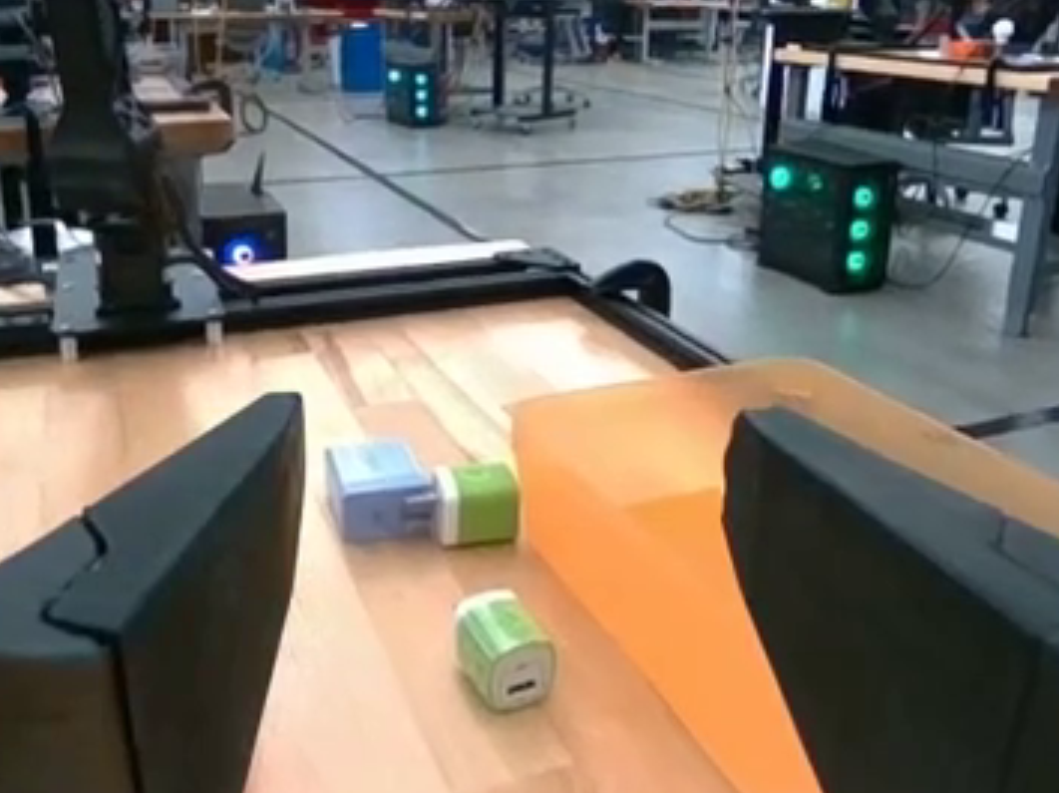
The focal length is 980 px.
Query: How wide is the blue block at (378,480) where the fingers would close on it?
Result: For the blue block at (378,480), the width is 5.0 centimeters.
